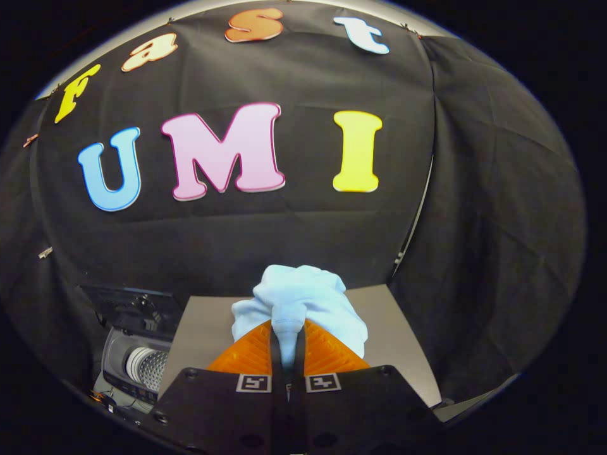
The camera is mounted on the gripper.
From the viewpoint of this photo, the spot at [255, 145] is 53 cm away.
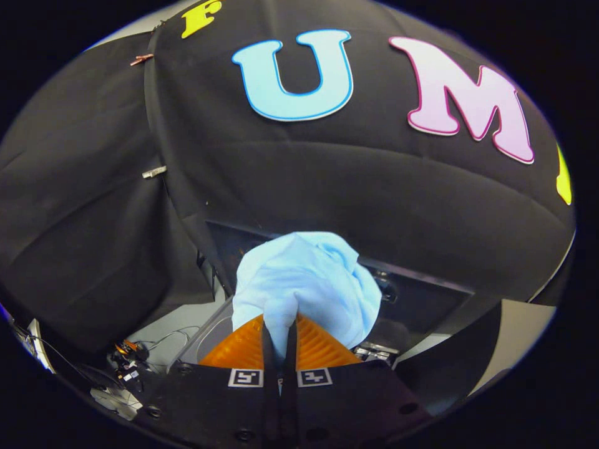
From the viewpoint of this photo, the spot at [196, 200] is 78 cm away.
